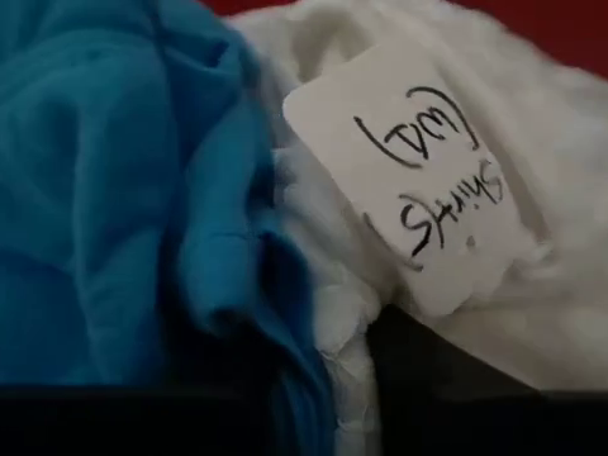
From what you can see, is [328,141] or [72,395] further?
[328,141]

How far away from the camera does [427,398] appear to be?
62mm

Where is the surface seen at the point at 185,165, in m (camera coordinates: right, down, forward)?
(-0.027, -0.014, 0.092)

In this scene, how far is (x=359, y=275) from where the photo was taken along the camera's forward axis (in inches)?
3.54

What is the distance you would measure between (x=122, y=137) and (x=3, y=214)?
0.039 metres

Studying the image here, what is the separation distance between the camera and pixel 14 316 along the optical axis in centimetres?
8.9

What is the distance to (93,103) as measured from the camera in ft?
0.260

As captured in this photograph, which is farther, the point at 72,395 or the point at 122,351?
the point at 122,351

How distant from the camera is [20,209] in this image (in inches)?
3.56

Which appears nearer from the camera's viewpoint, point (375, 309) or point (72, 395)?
point (72, 395)

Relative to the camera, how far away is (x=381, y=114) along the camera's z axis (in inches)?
3.97

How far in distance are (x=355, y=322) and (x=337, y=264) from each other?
0.043ft

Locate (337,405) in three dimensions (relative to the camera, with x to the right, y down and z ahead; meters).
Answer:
(0.006, 0.034, 0.080)

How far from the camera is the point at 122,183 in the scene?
0.080m

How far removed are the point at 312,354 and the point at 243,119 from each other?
5.6cm

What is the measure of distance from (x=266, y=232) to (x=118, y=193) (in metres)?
0.031

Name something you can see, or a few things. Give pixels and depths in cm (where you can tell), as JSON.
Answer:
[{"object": "paper tag", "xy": [422, 179]}, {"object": "blue cloth", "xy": [246, 291], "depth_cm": 7.4}]

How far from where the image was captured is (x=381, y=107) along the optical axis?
0.102 meters
